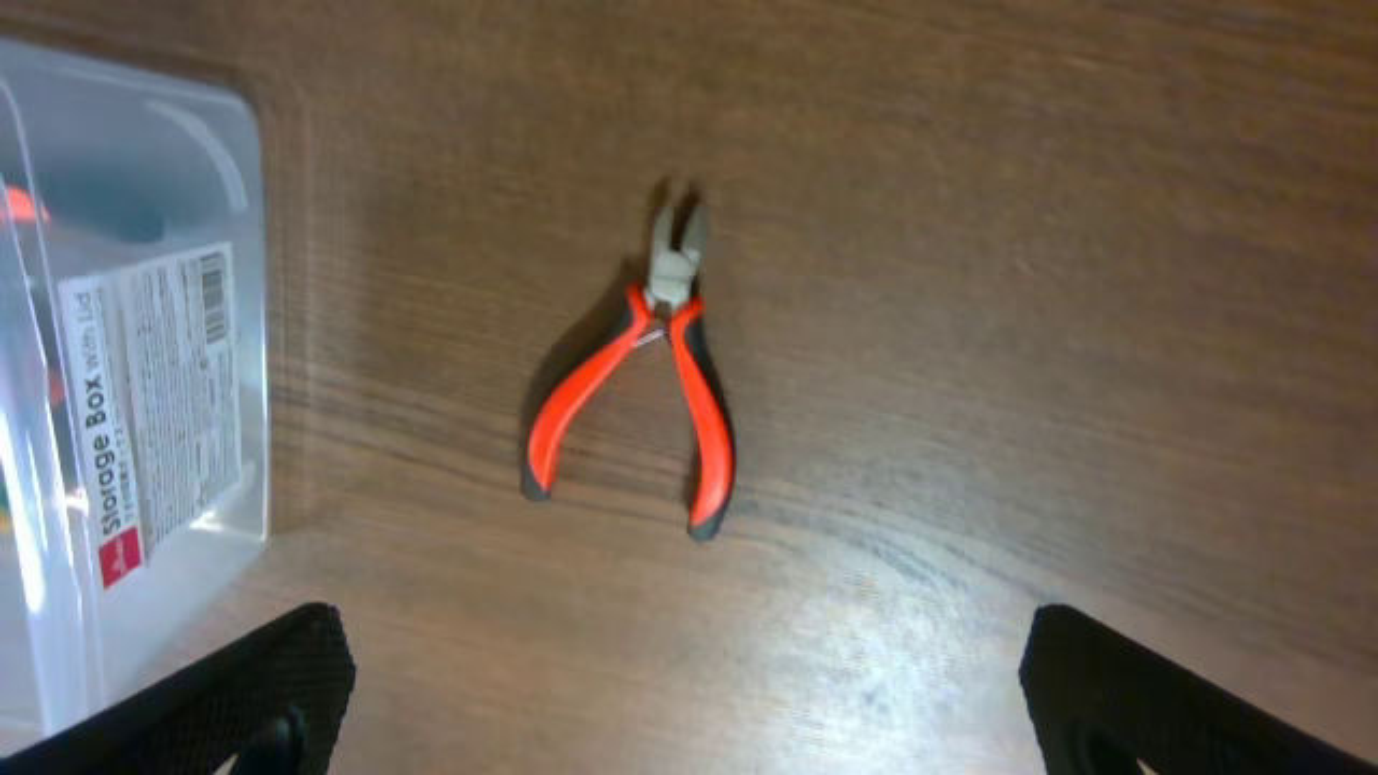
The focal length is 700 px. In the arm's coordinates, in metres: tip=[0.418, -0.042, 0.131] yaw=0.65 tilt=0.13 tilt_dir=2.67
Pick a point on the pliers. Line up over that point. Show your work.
Pliers: at (662, 304)
Where the gripper would land: (709, 368)
Gap right in the picture ≈ -0.015 m
Gap up in the picture ≈ 0.020 m
Picture right, in the arm's axes = (cos(yaw), sin(yaw)) = (cos(0.65), sin(0.65)) = (0.796, 0.605)
Picture up, in the arm's axes = (-sin(yaw), cos(yaw)) = (-0.605, 0.796)
Move = gap right · picture right + gap up · picture up = -0.015 · (0.796, 0.605) + 0.020 · (-0.605, 0.796) = (-0.024, 0.007) m
New position = tip + move = (0.418, -0.042) + (-0.024, 0.007) = (0.394, -0.035) m
Distance to move = √((-0.024)² + 0.007²) = 0.025 m
Lined up before the move (within 0.02 m)? 0.025 ≥ 0.02, so no
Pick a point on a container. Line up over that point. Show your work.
Container: at (132, 203)
Where the gripper would land: (709, 368)
Gap right in the picture ≈ -0.189 m
Gap up in the picture ≈ 0.048 m
Picture right, in the arm's axes = (cos(yaw), sin(yaw)) = (cos(0.65), sin(0.65)) = (0.796, 0.605)
Picture up, in the arm's axes = (-sin(yaw), cos(yaw)) = (-0.605, 0.796)
Move = gap right · picture right + gap up · picture up = -0.189 · (0.796, 0.605) + 0.048 · (-0.605, 0.796) = (-0.179, -0.076) m
New position = tip + move = (0.418, -0.042) + (-0.179, -0.076) = (0.239, -0.118) m
Distance to move = √((-0.179)² + (-0.076)²) = 0.194 m
Lined up before the move (within 0.02 m)? 0.194 ≥ 0.02, so no
